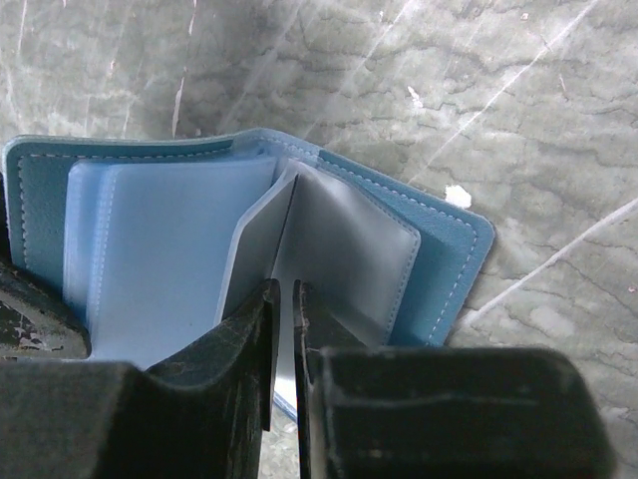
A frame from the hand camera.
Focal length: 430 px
Work out how far pixel (194, 166) is from the camera's viewpoint.

4.6 inches

How far is the translucent sleeve at (353, 250) to pixel (148, 94)?

4.6 inches

Of the translucent sleeve at (353, 250) and the marbled table at (571, 120), which sits deeper in the scene?

The translucent sleeve

Which has the larger distance to the camera, pixel (106, 304) or pixel (202, 74)?

Pixel (202, 74)

For this image, determine the depth of pixel (537, 29).

3.9 inches

Check: pixel (148, 94) nearer than 2.9 inches to camera? (yes/no)

No

